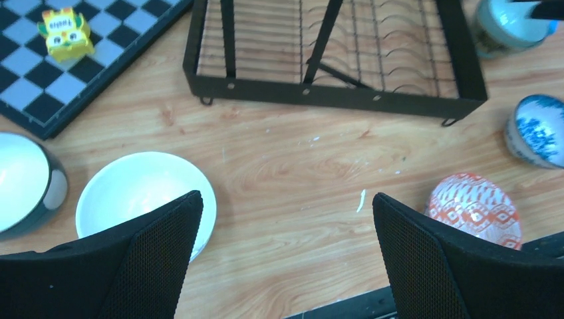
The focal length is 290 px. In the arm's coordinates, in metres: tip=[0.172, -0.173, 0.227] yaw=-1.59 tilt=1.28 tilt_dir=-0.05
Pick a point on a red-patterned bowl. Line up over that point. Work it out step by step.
Red-patterned bowl: at (469, 204)
Going straight down, the gripper lands at: (262, 247)
Error right in the image ≈ 0.259 m
Error up in the image ≈ 0.058 m
Image right, in the arm's axes = (cos(yaw), sin(yaw)) = (cos(-1.59), sin(-1.59)) = (-0.019, -1.000)
Image up, in the arm's axes = (-sin(yaw), cos(yaw)) = (1.000, -0.019)
Move = error right · image right + error up · image up = 0.259 · (-0.019, -1.000) + 0.058 · (1.000, -0.019) = (0.053, -0.260) m
New position = tip + move = (0.172, -0.173) + (0.053, -0.260) = (0.225, -0.433) m
Distance to move = √(0.053² + (-0.260)²) = 0.265 m
Lined up to begin with (within 0.02 m)? 0.265 ≥ 0.02, so no
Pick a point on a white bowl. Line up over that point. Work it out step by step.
White bowl: at (34, 185)
Going straight down, the gripper lands at: (262, 247)
Error right in the image ≈ -0.270 m
Error up in the image ≈ 0.056 m
Image right, in the arm's axes = (cos(yaw), sin(yaw)) = (cos(-1.59), sin(-1.59)) = (-0.019, -1.000)
Image up, in the arm's axes = (-sin(yaw), cos(yaw)) = (1.000, -0.019)
Move = error right · image right + error up · image up = -0.270 · (-0.019, -1.000) + 0.056 · (1.000, -0.019) = (0.061, 0.269) m
New position = tip + move = (0.172, -0.173) + (0.061, 0.269) = (0.233, 0.096) m
Distance to move = √(0.061² + 0.269²) = 0.276 m
Lined up to begin with (within 0.02 m)? 0.276 ≥ 0.02, so no
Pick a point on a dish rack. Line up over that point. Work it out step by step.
Dish rack: at (359, 54)
Going straight down, the gripper lands at: (262, 247)
Error right in the image ≈ 0.142 m
Error up in the image ≈ 0.314 m
Image right, in the arm's axes = (cos(yaw), sin(yaw)) = (cos(-1.59), sin(-1.59)) = (-0.019, -1.000)
Image up, in the arm's axes = (-sin(yaw), cos(yaw)) = (1.000, -0.019)
Move = error right · image right + error up · image up = 0.142 · (-0.019, -1.000) + 0.314 · (1.000, -0.019) = (0.311, -0.148) m
New position = tip + move = (0.172, -0.173) + (0.311, -0.148) = (0.483, -0.321) m
Distance to move = √(0.311² + (-0.148)²) = 0.344 m
Lined up to begin with (within 0.02 m)? 0.344 ≥ 0.02, so no
